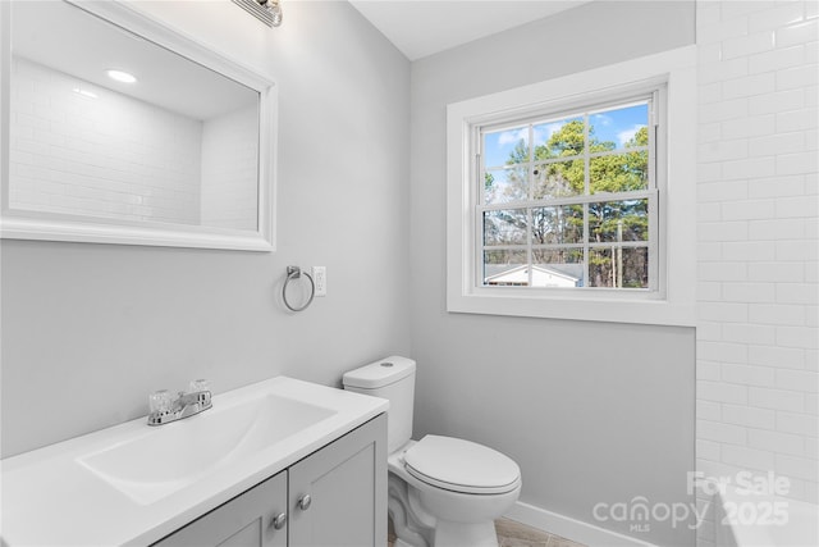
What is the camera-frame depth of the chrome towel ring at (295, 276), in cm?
147.3
